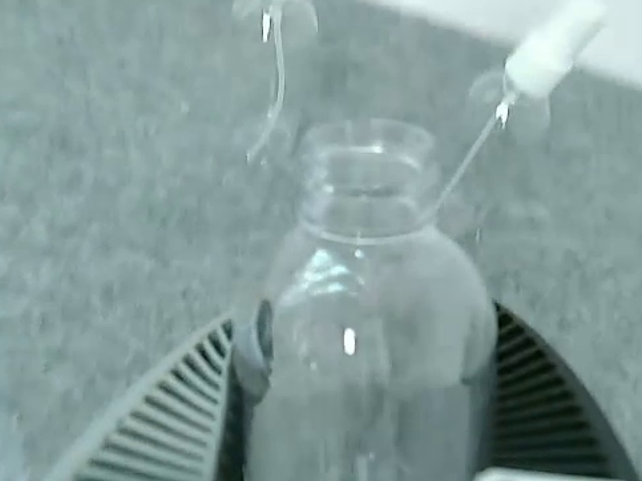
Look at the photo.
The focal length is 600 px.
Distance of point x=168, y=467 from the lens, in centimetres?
approx. 8.2 centimetres
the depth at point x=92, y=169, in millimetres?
approx. 290 millimetres
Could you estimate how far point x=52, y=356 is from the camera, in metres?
approx. 0.243 metres
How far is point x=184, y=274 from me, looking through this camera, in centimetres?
approx. 26.4 centimetres
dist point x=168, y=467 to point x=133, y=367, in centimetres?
approx. 17.3 centimetres
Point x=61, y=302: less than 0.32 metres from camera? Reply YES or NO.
YES
